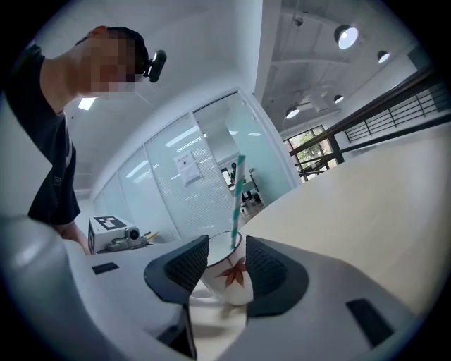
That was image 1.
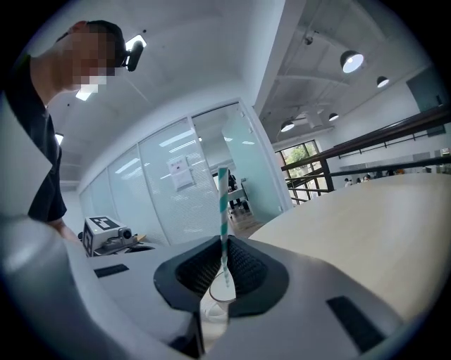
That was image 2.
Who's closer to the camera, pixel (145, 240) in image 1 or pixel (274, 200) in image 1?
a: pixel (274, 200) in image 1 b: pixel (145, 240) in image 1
b: pixel (145, 240) in image 1
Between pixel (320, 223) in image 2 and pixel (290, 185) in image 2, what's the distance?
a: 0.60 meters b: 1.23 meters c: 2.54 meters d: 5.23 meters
d: 5.23 meters
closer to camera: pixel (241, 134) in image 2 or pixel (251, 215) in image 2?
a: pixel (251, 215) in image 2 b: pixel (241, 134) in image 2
b: pixel (241, 134) in image 2
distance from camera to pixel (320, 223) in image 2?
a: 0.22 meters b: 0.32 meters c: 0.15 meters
b: 0.32 meters
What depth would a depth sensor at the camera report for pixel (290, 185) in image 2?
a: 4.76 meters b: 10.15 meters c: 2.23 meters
a: 4.76 meters
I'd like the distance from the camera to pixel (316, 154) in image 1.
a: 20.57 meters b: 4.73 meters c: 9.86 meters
b: 4.73 meters
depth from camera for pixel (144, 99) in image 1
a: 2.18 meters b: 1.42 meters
b: 1.42 meters
